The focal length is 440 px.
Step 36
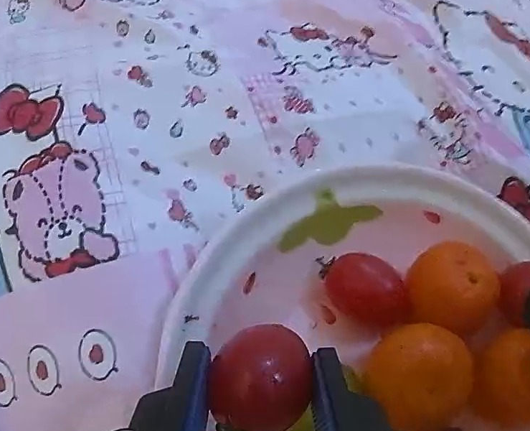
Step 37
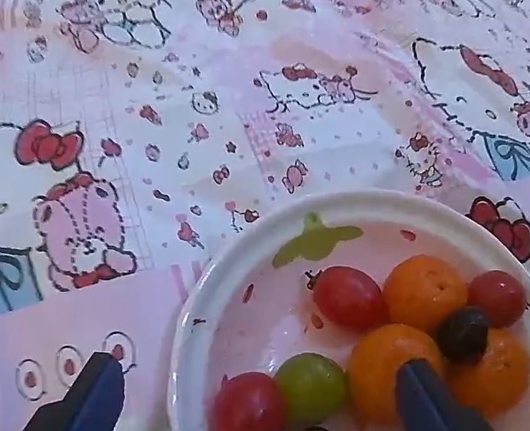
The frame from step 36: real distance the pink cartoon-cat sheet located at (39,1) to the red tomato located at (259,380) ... 26.3 cm
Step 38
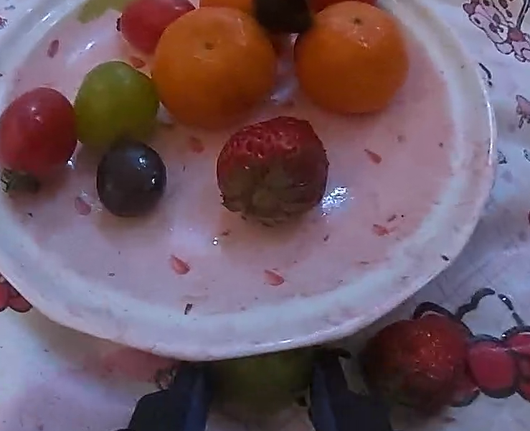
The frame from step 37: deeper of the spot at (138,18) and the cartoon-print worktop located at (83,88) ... The spot at (138,18)
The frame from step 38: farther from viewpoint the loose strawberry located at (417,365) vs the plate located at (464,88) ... The plate
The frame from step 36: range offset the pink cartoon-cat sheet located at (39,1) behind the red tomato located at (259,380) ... 13.0 cm
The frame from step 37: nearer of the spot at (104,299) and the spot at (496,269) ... The spot at (104,299)
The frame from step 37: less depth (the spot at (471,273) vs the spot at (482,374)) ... The spot at (482,374)
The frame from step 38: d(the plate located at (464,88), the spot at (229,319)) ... 12.3 cm
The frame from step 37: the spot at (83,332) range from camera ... 17.6 cm
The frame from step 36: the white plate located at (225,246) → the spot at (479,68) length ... 20.7 cm
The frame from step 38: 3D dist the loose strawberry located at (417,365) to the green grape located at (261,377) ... 4.4 cm
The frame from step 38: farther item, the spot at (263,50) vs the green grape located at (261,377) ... The spot at (263,50)
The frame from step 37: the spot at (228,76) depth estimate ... 28.0 cm
